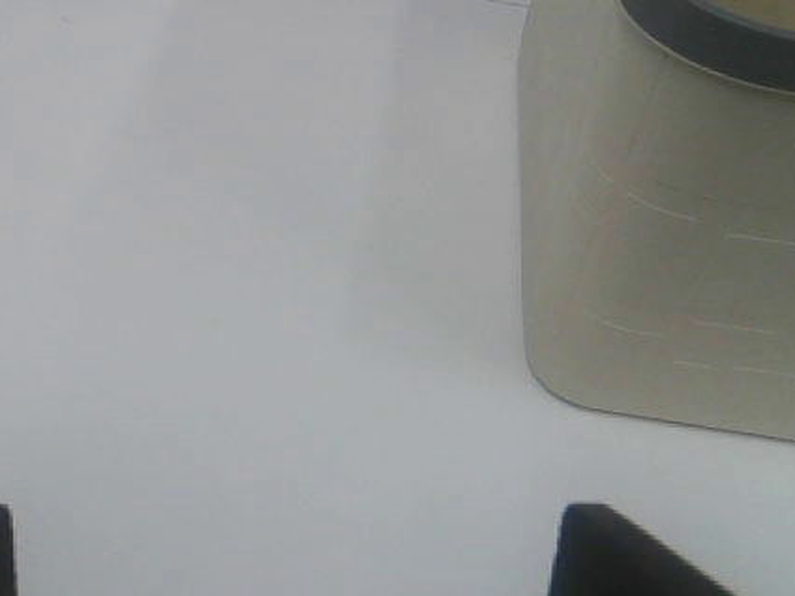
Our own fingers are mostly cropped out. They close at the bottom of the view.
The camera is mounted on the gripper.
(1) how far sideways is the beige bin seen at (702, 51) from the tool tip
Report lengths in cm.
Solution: right: 14.0 centimeters
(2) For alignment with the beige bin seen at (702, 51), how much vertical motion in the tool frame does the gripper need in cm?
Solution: up: 4.7 centimeters
